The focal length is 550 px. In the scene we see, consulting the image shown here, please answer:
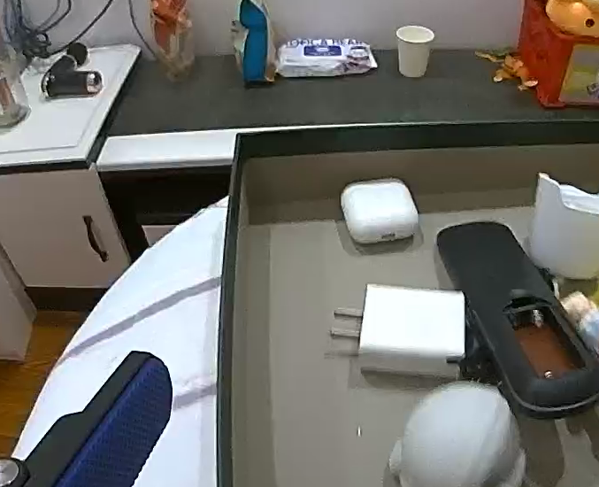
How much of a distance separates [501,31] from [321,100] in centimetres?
47.1

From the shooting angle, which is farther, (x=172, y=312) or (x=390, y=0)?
(x=390, y=0)

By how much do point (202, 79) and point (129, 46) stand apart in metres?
0.22

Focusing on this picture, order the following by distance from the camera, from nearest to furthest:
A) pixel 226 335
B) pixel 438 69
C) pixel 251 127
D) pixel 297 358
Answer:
pixel 226 335
pixel 297 358
pixel 251 127
pixel 438 69

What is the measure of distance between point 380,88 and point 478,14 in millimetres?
308

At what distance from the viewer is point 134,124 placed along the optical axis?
980mm

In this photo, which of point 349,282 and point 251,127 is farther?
point 251,127

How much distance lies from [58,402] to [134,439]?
201 millimetres

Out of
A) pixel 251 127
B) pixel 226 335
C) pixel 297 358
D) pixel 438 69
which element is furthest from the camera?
pixel 438 69

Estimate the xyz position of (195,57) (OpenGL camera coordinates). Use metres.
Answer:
(-0.239, 0.401, -1.137)

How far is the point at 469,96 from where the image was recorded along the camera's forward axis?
3.243 feet

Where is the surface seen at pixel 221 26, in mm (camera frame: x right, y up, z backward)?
(-181, 464, -1111)

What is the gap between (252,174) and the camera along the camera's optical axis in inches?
12.91

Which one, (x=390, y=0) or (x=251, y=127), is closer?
(x=251, y=127)

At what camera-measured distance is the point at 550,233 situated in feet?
0.90

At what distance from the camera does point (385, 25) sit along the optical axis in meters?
1.10

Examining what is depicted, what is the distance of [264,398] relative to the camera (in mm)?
260

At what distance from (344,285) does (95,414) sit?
223mm

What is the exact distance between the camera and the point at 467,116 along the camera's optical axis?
3.094 ft

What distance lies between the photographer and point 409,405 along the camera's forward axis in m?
0.25

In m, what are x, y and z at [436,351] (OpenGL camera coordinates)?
(0.063, -0.052, -0.247)

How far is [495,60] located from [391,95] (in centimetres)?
28.8

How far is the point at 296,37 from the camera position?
1.13 metres
